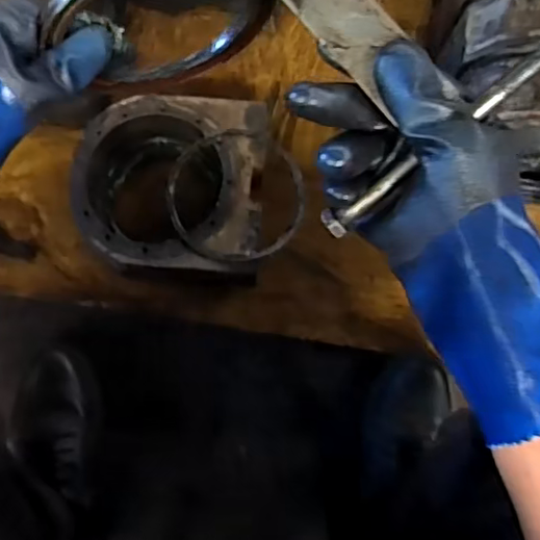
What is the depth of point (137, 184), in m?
0.77
